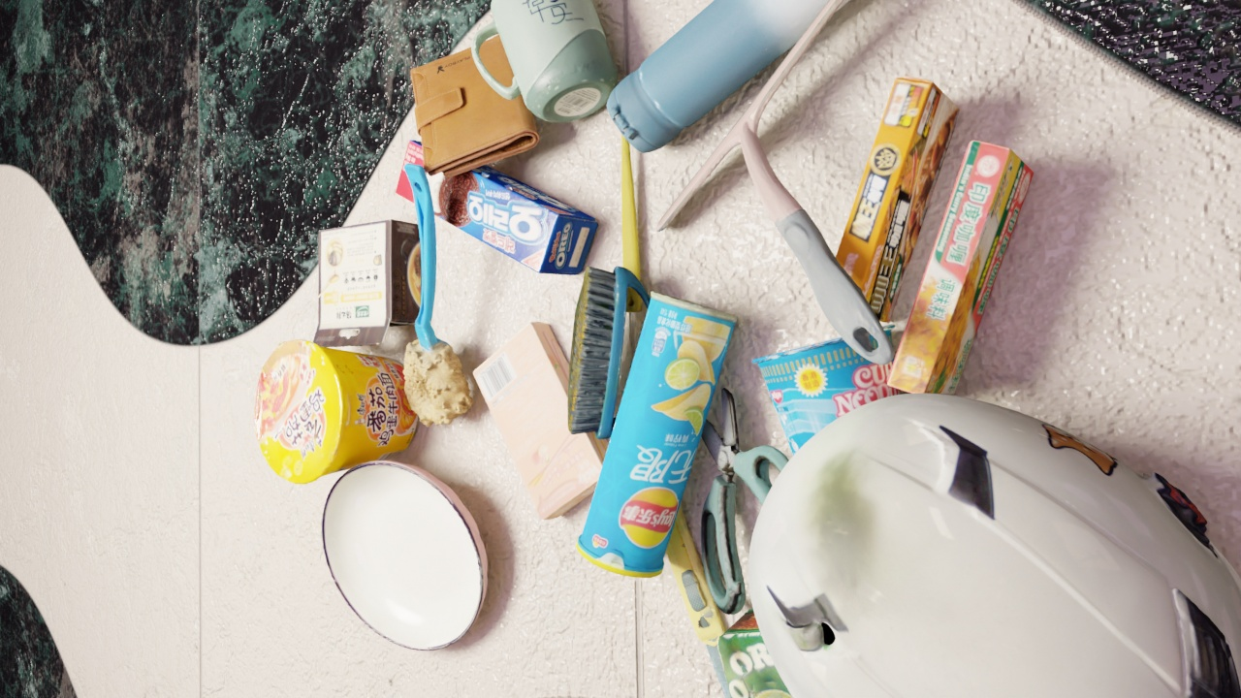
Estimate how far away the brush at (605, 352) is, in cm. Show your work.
Edges: (621, 267), (584, 432)
True span across the line of sight ≈ 13.8 cm
Apparent span = √((621 - 584)² + (432 - 267)²) = 169 px
Focal length ≈ 890 px
Depth = focal length · true span / apparent span = 890 · 13.8 / 169 = 72.7 cm
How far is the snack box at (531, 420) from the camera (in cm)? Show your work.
Edges: (508, 341), (583, 501)
True span across the line of sight ≈ 15.7 cm
Apparent span = √((583 - 508)² + (501 - 341)²) = 177 px
Depth = focal length · true span / apparent span = 890 · 15.7 / 177 = 78.9 cm
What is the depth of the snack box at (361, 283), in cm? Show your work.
Edges: (369, 222), (368, 346)
True span across the line of sight ≈ 12.7 cm
Apparent span = √((369 - 368)² + (346 - 222)²) = 124 px
Depth = focal length · true span / apparent span = 890 · 12.7 / 124 = 91.2 cm
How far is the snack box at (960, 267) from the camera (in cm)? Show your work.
Edges: (1005, 147), (919, 393)
True span across the line of sight ≈ 16.6 cm
Apparent span = √((1005 - 919)² + (393 - 147)²) = 261 px
Depth = focal length · true span / apparent span = 890 · 16.6 / 261 = 56.6 cm
